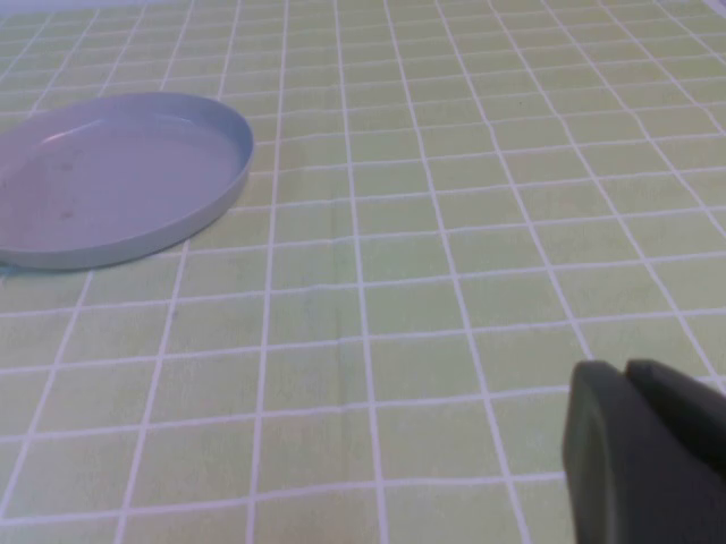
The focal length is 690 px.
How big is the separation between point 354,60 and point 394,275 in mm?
292

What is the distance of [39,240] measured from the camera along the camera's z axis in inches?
16.22

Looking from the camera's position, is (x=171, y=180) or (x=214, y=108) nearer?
(x=171, y=180)

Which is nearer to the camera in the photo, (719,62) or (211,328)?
(211,328)

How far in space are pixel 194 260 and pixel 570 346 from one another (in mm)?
209

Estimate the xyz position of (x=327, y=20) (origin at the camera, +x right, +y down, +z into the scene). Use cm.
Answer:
(-3.2, -25.8, 67.0)

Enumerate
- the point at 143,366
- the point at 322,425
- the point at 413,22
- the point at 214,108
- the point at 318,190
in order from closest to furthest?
the point at 322,425
the point at 143,366
the point at 318,190
the point at 214,108
the point at 413,22

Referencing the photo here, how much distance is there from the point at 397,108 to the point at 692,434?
45.6 cm

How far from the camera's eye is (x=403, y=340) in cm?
33.2

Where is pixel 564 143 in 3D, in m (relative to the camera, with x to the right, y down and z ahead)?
(0.136, -0.096, 0.464)

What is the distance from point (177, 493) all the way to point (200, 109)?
322mm

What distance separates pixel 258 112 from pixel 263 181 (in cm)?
10.1

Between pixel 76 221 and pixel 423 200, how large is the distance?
21.4cm

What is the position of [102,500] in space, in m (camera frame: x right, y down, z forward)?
(-0.102, 0.085, 0.275)

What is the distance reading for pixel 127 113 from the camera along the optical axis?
0.524 metres

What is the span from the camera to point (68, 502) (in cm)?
27.5

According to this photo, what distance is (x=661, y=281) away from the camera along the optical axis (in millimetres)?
352

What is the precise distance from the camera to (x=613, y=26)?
2.002 feet

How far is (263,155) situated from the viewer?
478mm

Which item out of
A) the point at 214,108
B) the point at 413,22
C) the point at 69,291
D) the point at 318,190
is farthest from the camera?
the point at 413,22

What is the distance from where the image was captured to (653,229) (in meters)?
0.386

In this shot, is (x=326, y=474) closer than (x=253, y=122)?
Yes

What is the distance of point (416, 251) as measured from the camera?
15.16 inches
